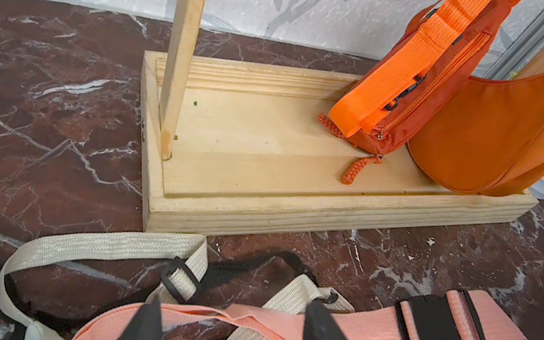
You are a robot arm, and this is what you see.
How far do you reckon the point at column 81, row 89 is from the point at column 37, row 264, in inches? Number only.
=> 9.0
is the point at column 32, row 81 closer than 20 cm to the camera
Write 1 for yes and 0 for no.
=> 0
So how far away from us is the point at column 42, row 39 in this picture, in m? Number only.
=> 0.474
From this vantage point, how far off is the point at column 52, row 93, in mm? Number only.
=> 434
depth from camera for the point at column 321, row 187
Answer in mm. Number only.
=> 513
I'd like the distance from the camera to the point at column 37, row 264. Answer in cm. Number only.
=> 32.5
